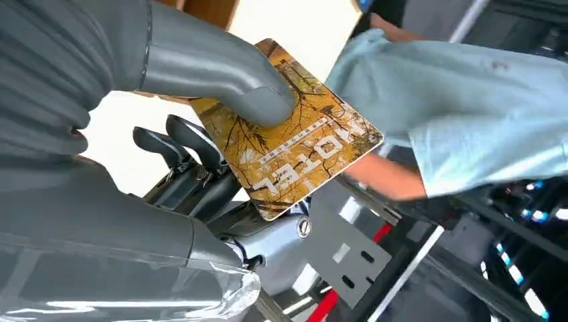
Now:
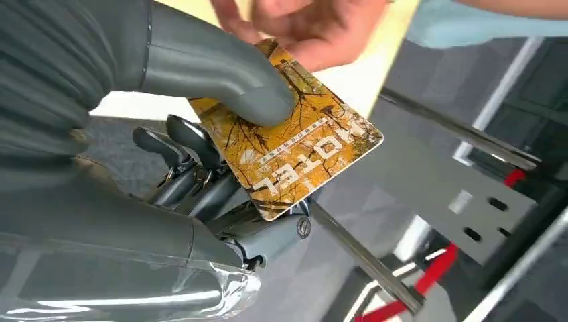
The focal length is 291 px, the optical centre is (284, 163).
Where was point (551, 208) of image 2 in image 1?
[399, 265]
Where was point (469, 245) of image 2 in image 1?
[344, 291]
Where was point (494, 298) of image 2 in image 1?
out of view
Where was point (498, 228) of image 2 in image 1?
[366, 277]
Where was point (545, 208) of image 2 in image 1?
[396, 264]
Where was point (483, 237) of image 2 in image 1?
[355, 284]
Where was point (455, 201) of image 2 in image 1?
[337, 252]
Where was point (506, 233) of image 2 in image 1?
[372, 281]
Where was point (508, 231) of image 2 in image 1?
[373, 280]
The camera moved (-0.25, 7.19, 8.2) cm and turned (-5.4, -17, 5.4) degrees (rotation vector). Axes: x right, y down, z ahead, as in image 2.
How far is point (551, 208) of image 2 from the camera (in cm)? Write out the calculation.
In image 1: (399, 265)
Lens distortion: small
With the camera's turn undone = (399, 265) rotated by (5.4, 17, -5.4) degrees = (520, 234)
Shift in x = 520 − 551 = -31 px
Pixels from centre = 520 − 284 = 236 px
Depth = (focal length × move right − pixels from centre × move ahead) ÷ shift = (291 × (-0.25) − 236 × 8.2) ÷ (-31) = (-72.75 − 1935.2) ÷ (-31) = -2007.95 ÷ (-31) = 64.8 cm
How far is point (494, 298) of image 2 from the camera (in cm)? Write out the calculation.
In image 1: out of view, so can't triangulate
Depth by eye ≈ 66.3 cm
